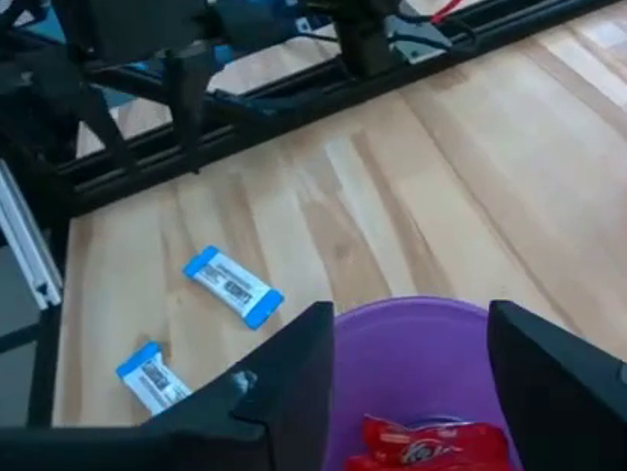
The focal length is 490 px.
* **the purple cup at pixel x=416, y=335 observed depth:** 24.0cm
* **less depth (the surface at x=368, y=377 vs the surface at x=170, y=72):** the surface at x=368, y=377
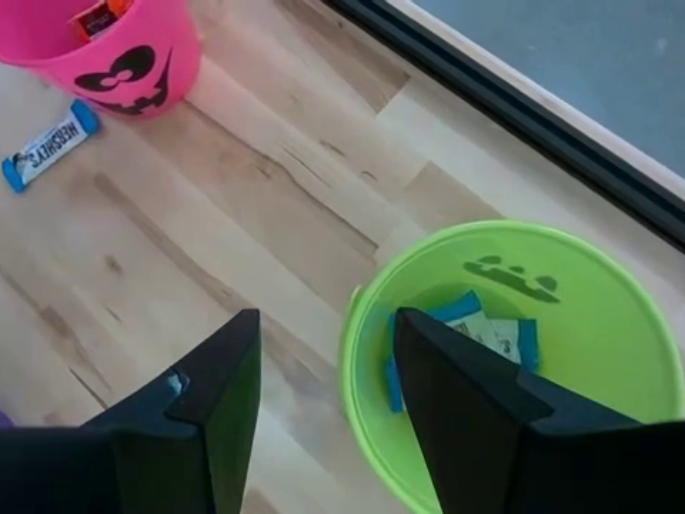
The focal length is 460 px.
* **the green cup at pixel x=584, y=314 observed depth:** 26.3cm
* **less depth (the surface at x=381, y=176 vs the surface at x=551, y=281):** the surface at x=551, y=281
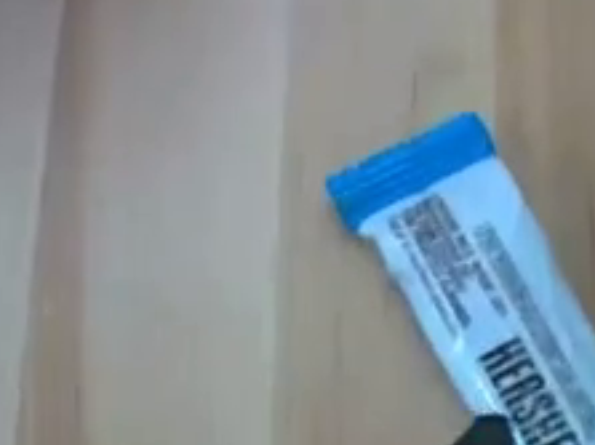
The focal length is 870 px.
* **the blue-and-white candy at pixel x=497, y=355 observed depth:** 15.2cm
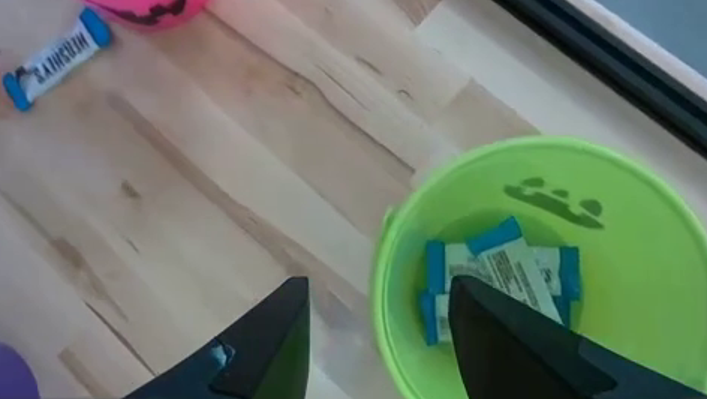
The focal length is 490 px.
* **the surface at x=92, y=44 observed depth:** 37.4cm
